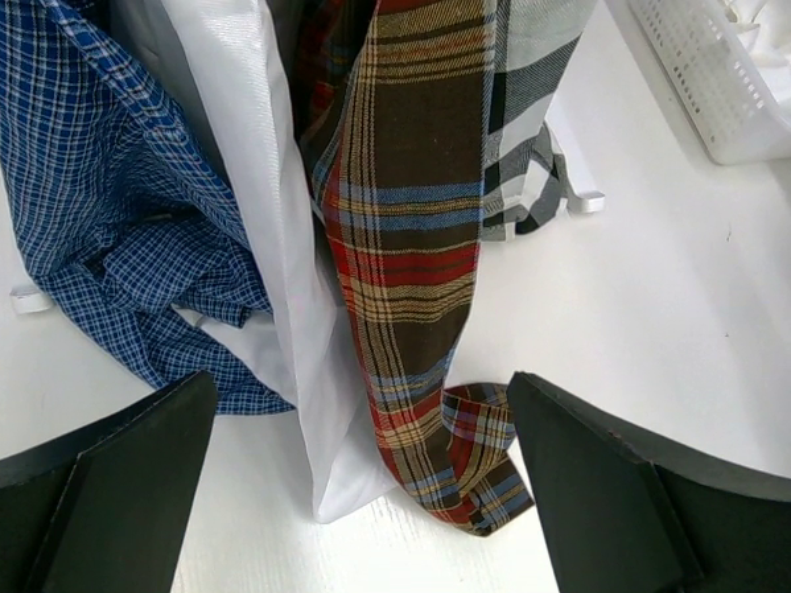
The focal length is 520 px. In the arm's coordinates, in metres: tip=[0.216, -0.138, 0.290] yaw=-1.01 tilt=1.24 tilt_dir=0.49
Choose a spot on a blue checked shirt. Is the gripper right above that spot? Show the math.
Blue checked shirt: pixel (78, 172)
Going straight down, the gripper lands at: (312, 454)
Offset right in the picture ~ -0.120 m
Offset up in the picture ~ 0.110 m
Picture right, in the arm's axes = (cos(yaw), sin(yaw)) = (cos(-1.01), sin(-1.01)) = (0.532, -0.847)
Picture up, in the arm's axes = (-sin(yaw), cos(yaw)) = (0.847, 0.532)
Move = offset right * picture right + offset up * picture up = -0.120 * (0.532, -0.847) + 0.110 * (0.847, 0.532) = (0.029, 0.160) m
Target = tip + move = (0.216, -0.138) + (0.029, 0.160) = (0.245, 0.022) m
Length of the move = sqrt(0.029**2 + 0.160**2) = 0.163 m
Lined up (within 0.02 m)? 0.163 >= 0.02, so no
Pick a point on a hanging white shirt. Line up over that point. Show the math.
Hanging white shirt: pixel (256, 198)
Going straight down, the gripper lands at: (312, 454)
Offset right in the picture ~ -0.037 m
Offset up in the picture ~ 0.071 m
Picture right, in the arm's axes = (cos(yaw), sin(yaw)) = (cos(-1.01), sin(-1.01)) = (0.532, -0.847)
Picture up, in the arm's axes = (-sin(yaw), cos(yaw)) = (0.847, 0.532)
Move = offset right * picture right + offset up * picture up = -0.037 * (0.532, -0.847) + 0.071 * (0.847, 0.532) = (0.040, 0.069) m
Target = tip + move = (0.216, -0.138) + (0.040, 0.069) = (0.256, -0.069) m
Length of the move = sqrt(0.040**2 + 0.069**2) = 0.080 m
Lined up before the move (within 0.02 m)? 0.080 >= 0.02, so no
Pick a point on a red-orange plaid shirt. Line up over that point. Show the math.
Red-orange plaid shirt: pixel (408, 225)
Going straight down, the gripper lands at: (312, 454)
Offset right in the picture ~ 0.026 m
Offset up in the picture ~ 0.083 m
Picture right, in the arm's axes = (cos(yaw), sin(yaw)) = (cos(-1.01), sin(-1.01)) = (0.532, -0.847)
Picture up, in the arm's axes = (-sin(yaw), cos(yaw)) = (0.847, 0.532)
Move = offset right * picture right + offset up * picture up = 0.026 * (0.532, -0.847) + 0.083 * (0.847, 0.532) = (0.084, 0.022) m
Target = tip + move = (0.216, -0.138) + (0.084, 0.022) = (0.300, -0.116) m
Length of the move = sqrt(0.084**2 + 0.022**2) = 0.087 m
Lined up before the move (within 0.02 m)? 0.087 >= 0.02, so no
